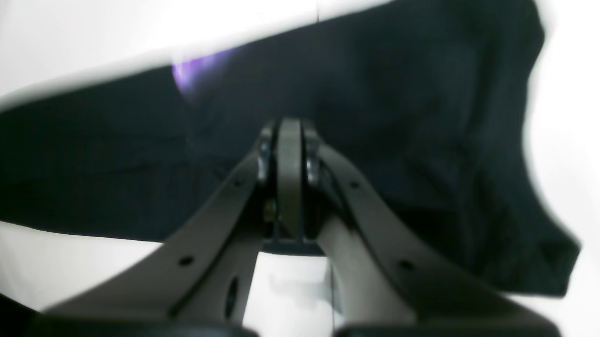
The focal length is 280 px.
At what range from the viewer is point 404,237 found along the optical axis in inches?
2.60

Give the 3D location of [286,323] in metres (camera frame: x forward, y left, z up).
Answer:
(0.239, 0.011, -0.133)

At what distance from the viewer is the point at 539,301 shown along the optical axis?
7.58 inches

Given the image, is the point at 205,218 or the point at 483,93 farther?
the point at 483,93

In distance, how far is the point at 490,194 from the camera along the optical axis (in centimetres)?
19.4

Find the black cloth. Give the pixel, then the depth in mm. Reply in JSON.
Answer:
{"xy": [400, 108], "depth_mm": 206}

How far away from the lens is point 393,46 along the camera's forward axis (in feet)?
0.681

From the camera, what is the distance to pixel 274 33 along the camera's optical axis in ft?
0.728

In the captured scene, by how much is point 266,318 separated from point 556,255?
223 mm

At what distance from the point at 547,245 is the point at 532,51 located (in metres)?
0.132

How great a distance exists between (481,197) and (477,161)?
2.5 centimetres

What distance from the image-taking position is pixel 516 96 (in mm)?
192

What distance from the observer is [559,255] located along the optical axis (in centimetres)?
18.8

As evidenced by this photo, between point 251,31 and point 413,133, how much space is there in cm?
15.4

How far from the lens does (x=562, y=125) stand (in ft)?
0.604

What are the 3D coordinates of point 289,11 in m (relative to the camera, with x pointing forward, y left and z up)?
(0.218, 0.008, 0.125)
